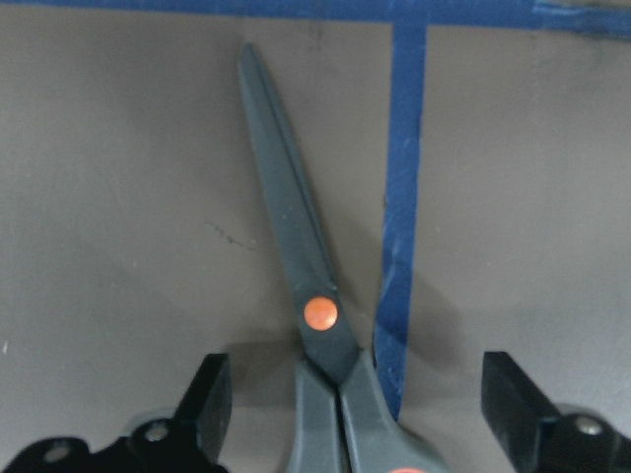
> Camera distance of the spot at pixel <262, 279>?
About 144 mm.
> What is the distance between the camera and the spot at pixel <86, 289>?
About 141 mm.
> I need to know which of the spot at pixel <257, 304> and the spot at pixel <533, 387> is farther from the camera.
The spot at pixel <257, 304>.
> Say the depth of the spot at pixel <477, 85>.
About 139 mm.
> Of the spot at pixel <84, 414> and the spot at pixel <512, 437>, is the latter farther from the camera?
No.
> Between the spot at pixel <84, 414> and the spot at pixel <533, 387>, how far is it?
About 134 mm.
